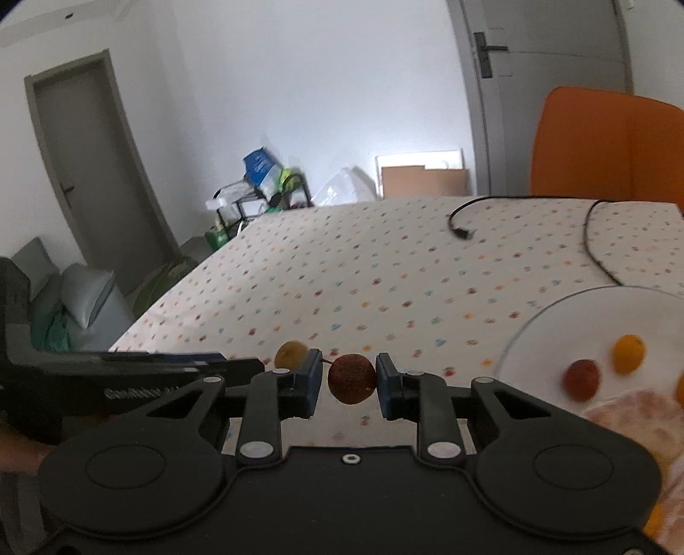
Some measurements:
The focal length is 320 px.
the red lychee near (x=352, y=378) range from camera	12.3cm.
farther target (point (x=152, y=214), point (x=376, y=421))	Point (x=152, y=214).
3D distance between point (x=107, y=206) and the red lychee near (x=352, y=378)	270.1cm.
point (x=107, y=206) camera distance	192.1cm.
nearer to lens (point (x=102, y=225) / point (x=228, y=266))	Point (x=228, y=266).
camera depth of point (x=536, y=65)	102.3cm.
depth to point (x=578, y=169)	44.4cm.
